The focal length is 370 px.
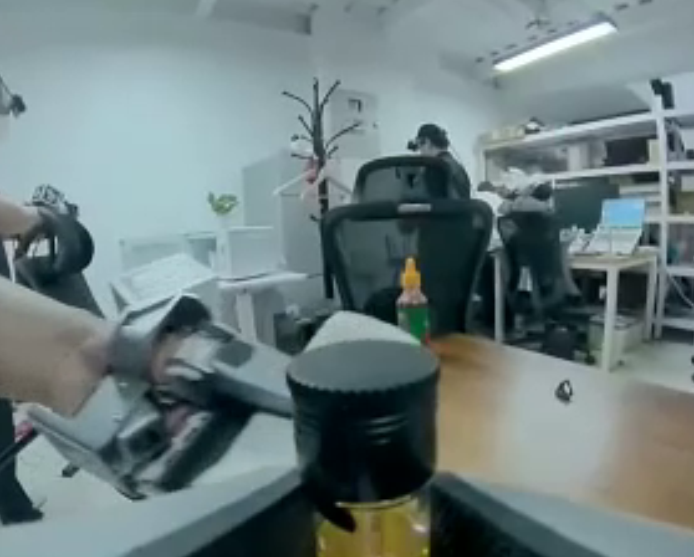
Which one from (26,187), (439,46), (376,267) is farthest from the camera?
(439,46)

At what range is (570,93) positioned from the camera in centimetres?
370.3

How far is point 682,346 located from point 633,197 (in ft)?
4.256

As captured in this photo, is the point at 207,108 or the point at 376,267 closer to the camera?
the point at 376,267

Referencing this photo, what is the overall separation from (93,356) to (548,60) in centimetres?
495.3

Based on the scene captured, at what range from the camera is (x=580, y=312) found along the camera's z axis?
2325 millimetres

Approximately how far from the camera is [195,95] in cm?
269.2

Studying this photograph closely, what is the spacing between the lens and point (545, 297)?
89.89 inches

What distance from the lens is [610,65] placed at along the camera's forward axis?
3.127 meters

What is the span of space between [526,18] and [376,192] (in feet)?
10.868

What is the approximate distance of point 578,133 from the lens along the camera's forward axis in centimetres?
306.2

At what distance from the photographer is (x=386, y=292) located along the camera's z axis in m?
1.125

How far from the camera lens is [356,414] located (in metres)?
0.077

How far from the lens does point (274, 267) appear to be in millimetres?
2003

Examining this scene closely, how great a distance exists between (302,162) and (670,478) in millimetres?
2331

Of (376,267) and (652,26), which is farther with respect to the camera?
(652,26)

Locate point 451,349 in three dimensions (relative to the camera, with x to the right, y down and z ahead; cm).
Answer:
(19.9, 13.6, 69.4)

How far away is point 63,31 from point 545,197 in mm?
3681

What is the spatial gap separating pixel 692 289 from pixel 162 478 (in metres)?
3.765

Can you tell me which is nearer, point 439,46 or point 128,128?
point 128,128

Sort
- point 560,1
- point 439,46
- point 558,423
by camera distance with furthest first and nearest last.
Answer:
point 439,46 > point 560,1 > point 558,423

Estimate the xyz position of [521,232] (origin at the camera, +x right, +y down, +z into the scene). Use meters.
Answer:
(1.143, -0.308, 2.321)

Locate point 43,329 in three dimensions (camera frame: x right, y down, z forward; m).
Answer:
(-0.201, 0.033, 0.213)
